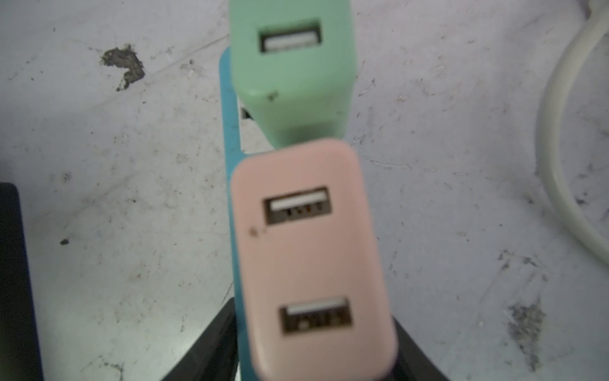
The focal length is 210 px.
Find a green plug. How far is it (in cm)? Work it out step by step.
Position in the image: (292, 41)
Edges: (231, 74), (356, 71)
Apparent span = √((356 − 231)² + (74 − 71)²) = 125 px
Actual span ≈ 2.5 cm
Distance from the camera = focal length × actual span ÷ apparent span = 210 × 2.5 ÷ 125 = 4.2 cm
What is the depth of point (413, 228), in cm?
10.9
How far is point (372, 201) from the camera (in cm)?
11.2
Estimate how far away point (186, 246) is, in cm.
11.9
